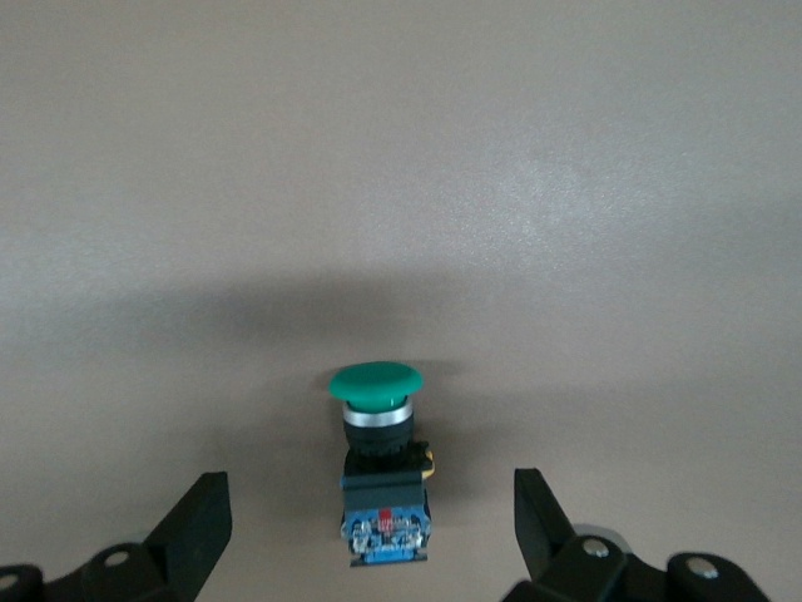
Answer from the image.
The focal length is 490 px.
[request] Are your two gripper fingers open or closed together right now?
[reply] They are open, with a wide gap between them.
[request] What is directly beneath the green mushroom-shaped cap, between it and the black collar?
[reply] A silver ring
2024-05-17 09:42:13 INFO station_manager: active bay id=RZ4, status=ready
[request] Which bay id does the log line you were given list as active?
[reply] The active bay id is RZ4.
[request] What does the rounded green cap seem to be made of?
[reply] Plastic
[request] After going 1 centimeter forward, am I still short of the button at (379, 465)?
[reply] yep
